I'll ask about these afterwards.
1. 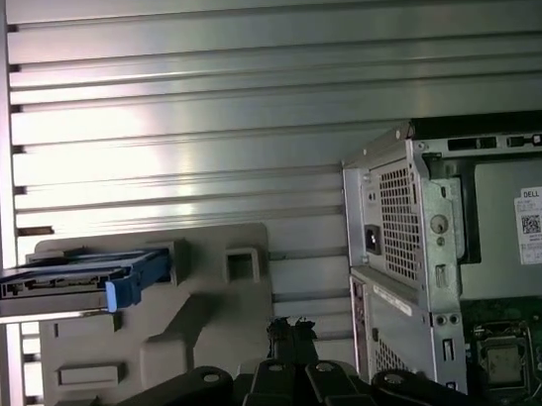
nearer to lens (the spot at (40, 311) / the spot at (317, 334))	the spot at (40, 311)
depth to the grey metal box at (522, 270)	22.3 centimetres
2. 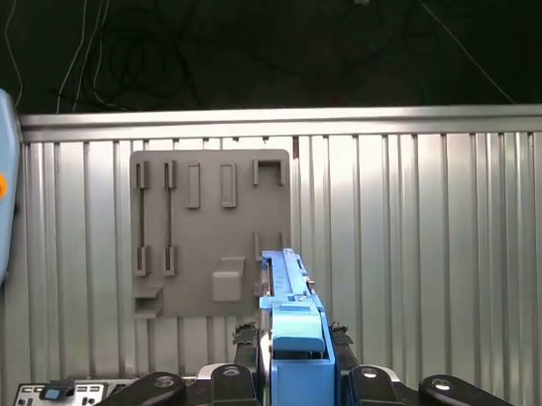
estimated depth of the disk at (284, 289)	17.8 centimetres
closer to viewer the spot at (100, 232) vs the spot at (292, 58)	the spot at (100, 232)
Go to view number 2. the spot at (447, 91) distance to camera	135.7 centimetres
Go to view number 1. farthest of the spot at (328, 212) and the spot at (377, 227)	the spot at (328, 212)
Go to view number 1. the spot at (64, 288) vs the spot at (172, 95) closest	the spot at (64, 288)
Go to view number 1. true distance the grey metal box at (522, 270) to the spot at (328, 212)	17.9 centimetres
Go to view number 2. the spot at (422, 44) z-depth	134.6 centimetres
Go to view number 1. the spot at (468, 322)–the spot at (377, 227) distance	13.5 centimetres
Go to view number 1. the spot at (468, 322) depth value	36.2 centimetres
